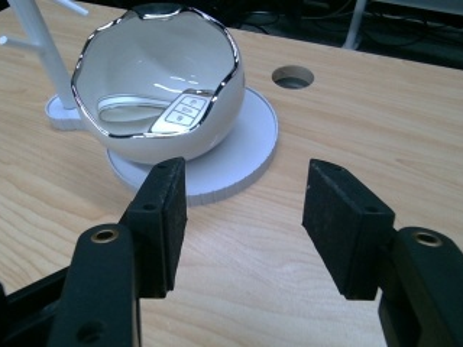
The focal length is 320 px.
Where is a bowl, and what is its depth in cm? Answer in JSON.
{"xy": [158, 75], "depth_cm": 29.7}
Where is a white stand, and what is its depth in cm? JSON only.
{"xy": [62, 113], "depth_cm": 33.6}
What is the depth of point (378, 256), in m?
0.075
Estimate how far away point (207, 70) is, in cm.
28.3
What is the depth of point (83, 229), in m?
0.257
